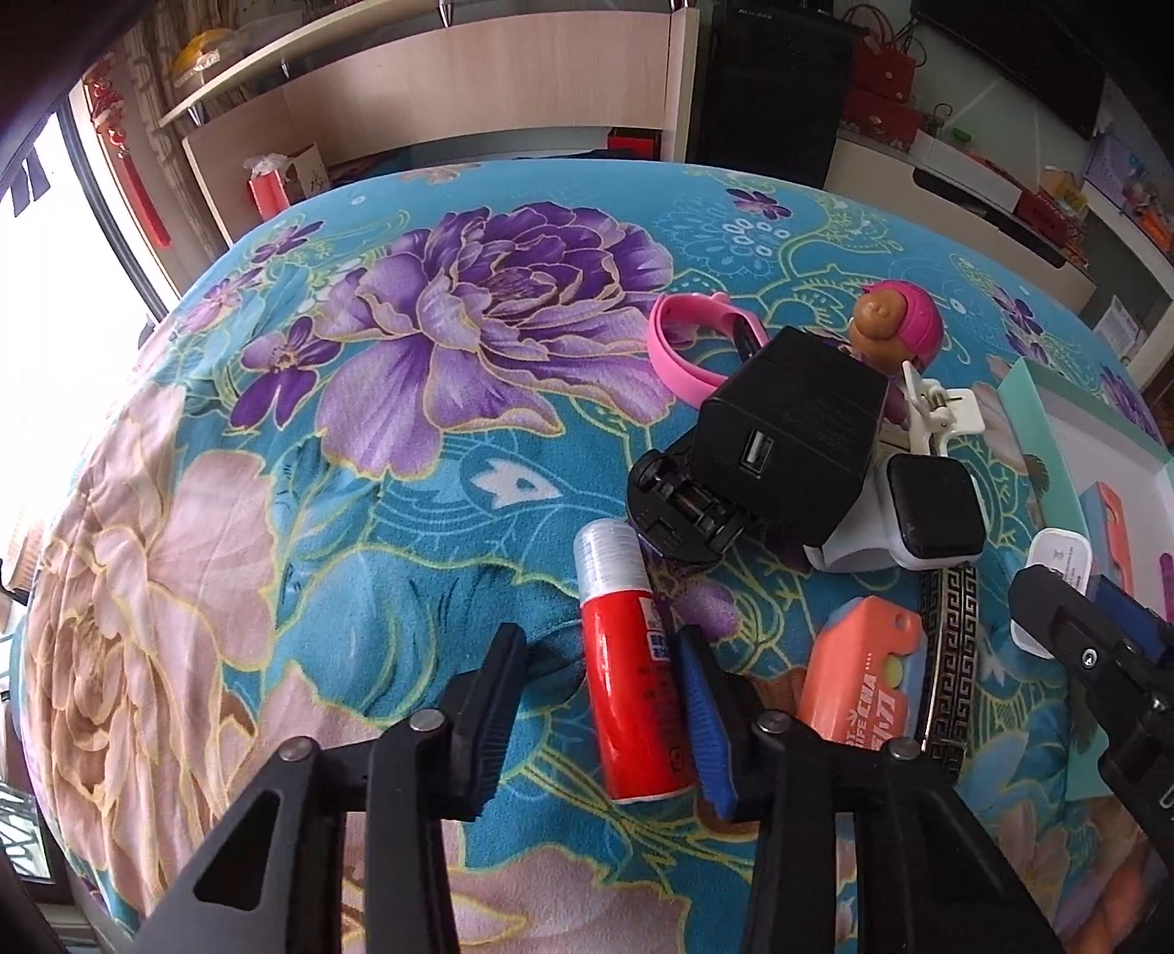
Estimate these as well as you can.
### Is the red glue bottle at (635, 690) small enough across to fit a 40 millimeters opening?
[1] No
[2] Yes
2

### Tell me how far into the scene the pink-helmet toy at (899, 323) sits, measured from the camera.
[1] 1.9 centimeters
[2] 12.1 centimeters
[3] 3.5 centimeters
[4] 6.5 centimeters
2

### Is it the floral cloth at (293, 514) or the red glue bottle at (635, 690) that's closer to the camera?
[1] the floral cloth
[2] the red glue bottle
2

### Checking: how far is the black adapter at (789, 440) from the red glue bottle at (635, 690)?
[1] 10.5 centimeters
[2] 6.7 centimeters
2

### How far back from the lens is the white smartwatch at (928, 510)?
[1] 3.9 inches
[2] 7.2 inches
1

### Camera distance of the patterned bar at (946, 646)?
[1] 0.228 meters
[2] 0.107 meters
2

